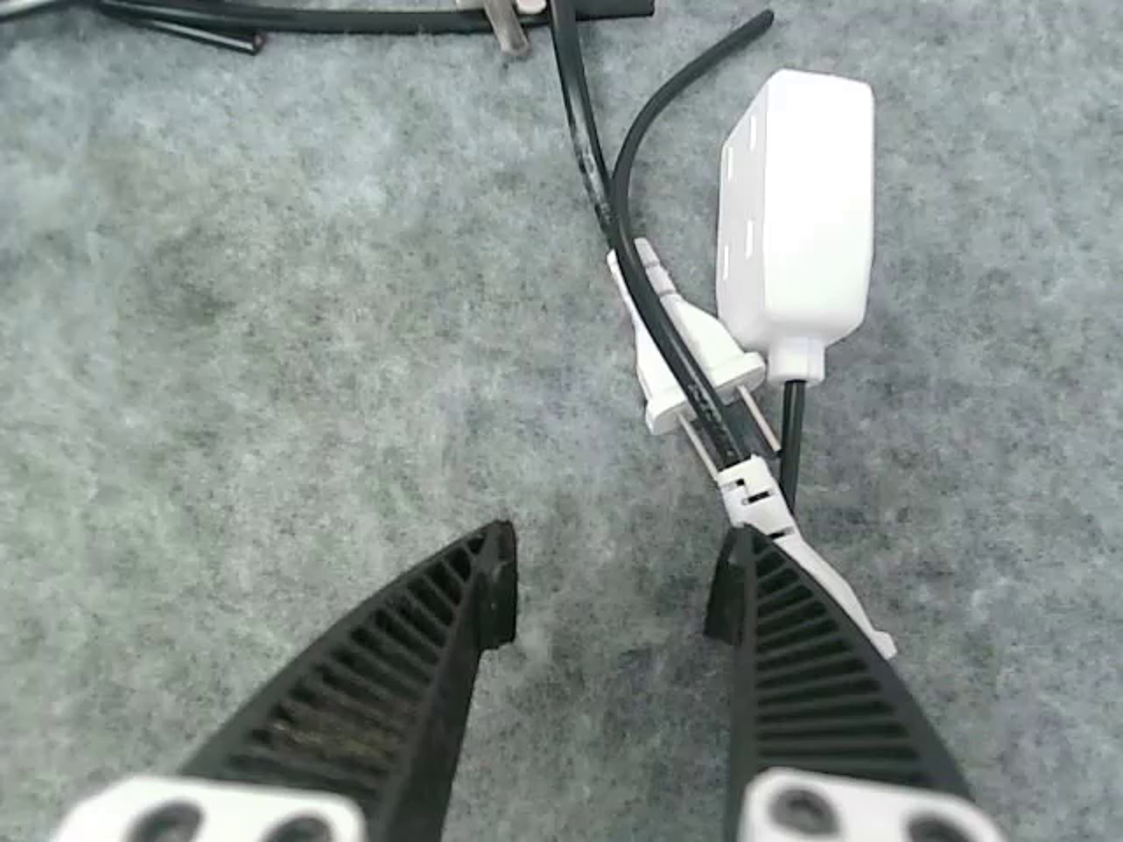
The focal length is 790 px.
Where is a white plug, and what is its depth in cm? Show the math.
Location: (797, 156)
Opposite edges: (788, 380), (803, 72)
Size in the image = √((803 - 788)² + (380 - 72)²) = 308 px
Actual size ≈ 5.4 cm
Distance = focal length × actual size / size in the image = 790 × 5.4 / 308 = 13.9 cm
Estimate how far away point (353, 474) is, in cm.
14.4
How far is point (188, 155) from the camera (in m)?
0.16
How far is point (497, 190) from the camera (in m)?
0.16
